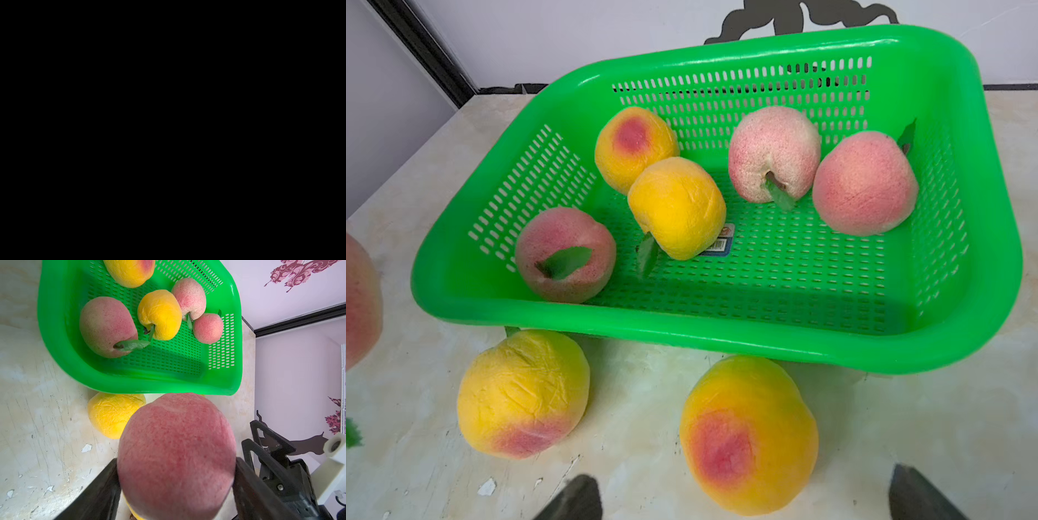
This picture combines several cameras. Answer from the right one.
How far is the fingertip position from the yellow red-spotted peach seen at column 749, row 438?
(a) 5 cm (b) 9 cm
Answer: (b)
